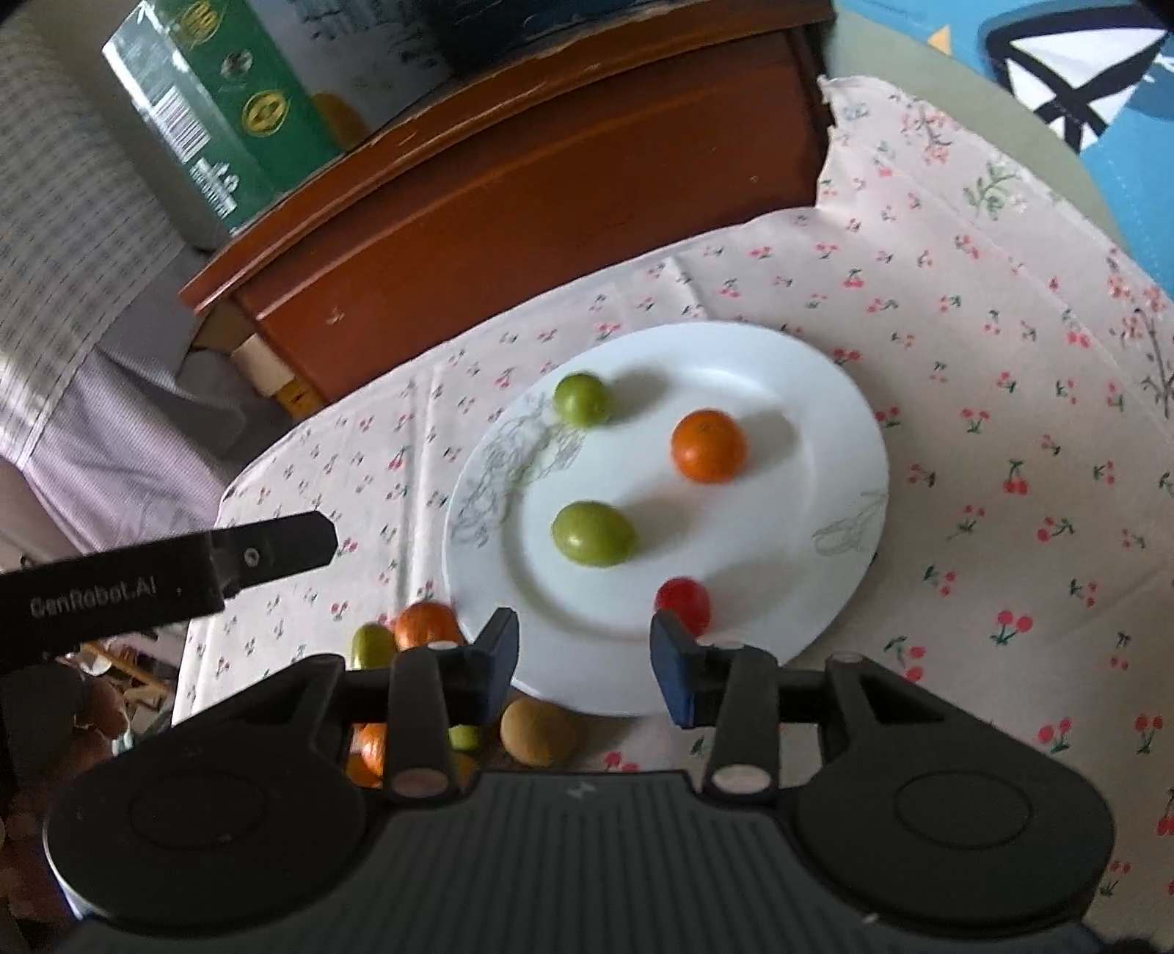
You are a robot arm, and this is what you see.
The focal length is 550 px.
Would the green fruit at pixel column 593, row 534 make it through a 0.02 meters-wide passage?
=> nope
What's the minimum gripper opening that fits around the orange at pixel column 706, row 439?
=> I'd estimate 0.032 meters.
What's the as-the-crow-flies distance from the white plate at pixel column 780, row 544 to the orange at pixel column 706, row 439?
=> Best guess: 0.052 meters.
What distance is the green fruit at pixel column 593, row 534 from the camera at?
=> I'd say 0.220 meters.
